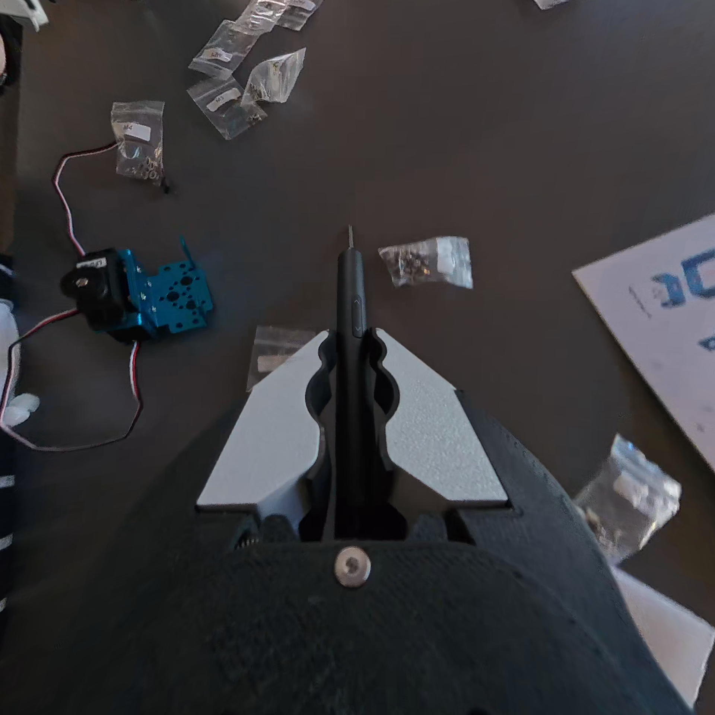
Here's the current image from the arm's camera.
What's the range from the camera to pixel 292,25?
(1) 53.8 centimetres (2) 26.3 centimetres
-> 2
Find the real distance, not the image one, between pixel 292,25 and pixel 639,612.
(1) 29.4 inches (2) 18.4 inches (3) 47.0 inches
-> 2
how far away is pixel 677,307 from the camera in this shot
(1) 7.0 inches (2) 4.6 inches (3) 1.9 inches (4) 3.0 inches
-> 1
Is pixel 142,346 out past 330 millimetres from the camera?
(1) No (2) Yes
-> 1
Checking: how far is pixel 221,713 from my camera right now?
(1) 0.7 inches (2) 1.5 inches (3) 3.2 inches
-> 2
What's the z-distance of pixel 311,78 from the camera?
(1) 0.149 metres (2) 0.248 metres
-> 2
